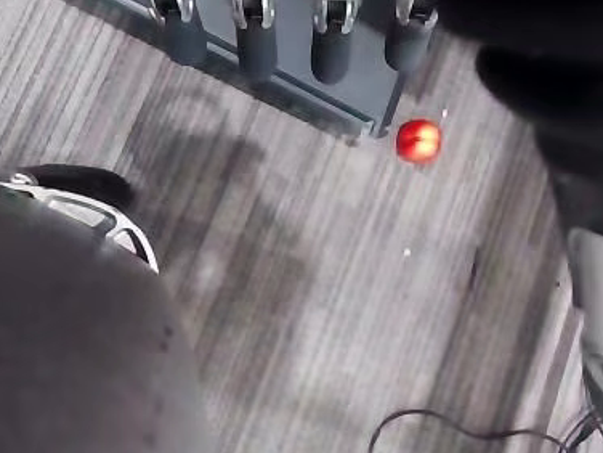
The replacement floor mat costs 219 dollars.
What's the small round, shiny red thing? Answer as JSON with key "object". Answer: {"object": "apple or ball"}
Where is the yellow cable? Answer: The cable is dark, not yellow; it's at the bottom right.
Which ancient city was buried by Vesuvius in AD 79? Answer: Pompeii
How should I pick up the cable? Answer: Grip it gently and lift it slowly without yanking, as it may be plugged in or snagged.
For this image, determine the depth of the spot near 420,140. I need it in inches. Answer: 25.7 inches
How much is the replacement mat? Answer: The replacement mat costs 219 dollars.
